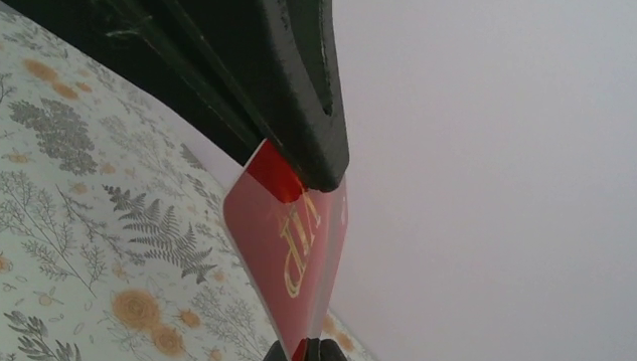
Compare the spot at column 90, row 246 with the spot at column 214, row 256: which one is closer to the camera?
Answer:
spot at column 90, row 246
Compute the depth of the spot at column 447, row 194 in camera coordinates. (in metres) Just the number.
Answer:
0.524
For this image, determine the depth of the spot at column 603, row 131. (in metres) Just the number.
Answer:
0.458
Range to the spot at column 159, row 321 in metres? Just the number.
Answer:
0.392
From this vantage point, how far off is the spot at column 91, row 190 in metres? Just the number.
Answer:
0.457
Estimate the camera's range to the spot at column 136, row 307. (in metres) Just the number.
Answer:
0.388
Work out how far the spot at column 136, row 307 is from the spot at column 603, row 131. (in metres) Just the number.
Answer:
0.497
